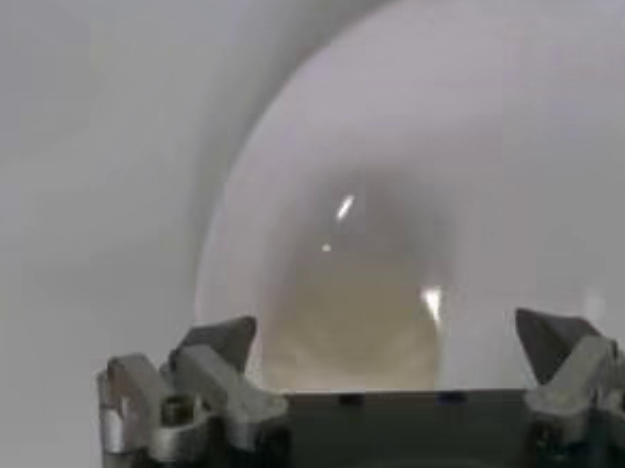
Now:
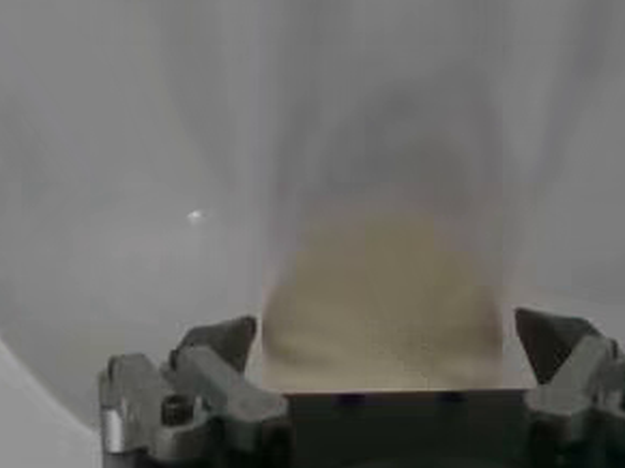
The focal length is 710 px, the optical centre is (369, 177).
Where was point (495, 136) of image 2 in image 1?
hidden
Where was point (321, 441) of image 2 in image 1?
on the gripper
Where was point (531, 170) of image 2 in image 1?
out of view
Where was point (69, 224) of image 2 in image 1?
hidden
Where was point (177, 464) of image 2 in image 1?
on the gripper
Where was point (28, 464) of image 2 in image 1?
out of view
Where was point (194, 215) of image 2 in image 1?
hidden
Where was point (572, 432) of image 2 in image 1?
on the gripper
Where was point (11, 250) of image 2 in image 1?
out of view
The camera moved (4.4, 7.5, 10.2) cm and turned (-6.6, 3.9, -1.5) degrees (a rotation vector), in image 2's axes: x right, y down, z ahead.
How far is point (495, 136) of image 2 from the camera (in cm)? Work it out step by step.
In image 1: hidden, so can't triangulate
Depth by eye ≈ 25.2 cm
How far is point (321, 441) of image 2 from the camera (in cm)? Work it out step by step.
In image 1: it moves with the camera, so can't triangulate
Depth by eye ≈ 15.1 cm
